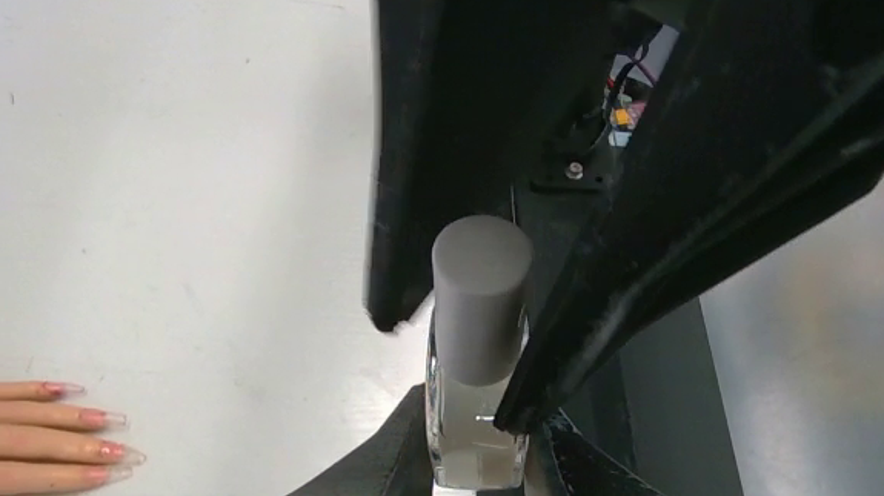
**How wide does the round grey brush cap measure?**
14 mm.

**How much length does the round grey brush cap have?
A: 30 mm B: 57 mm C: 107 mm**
A

